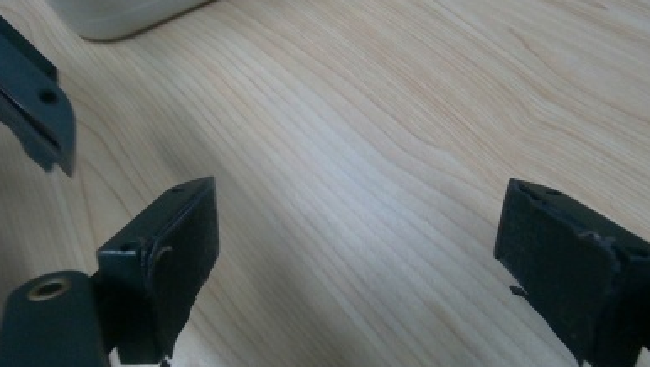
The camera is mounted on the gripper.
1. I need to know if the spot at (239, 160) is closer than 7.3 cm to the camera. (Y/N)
N
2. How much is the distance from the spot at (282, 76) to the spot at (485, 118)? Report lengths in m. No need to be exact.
0.10
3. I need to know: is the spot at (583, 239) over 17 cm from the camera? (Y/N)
N
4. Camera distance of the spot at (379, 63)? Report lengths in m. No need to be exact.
0.20
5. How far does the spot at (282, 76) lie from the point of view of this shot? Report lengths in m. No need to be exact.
0.19
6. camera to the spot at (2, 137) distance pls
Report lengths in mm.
176
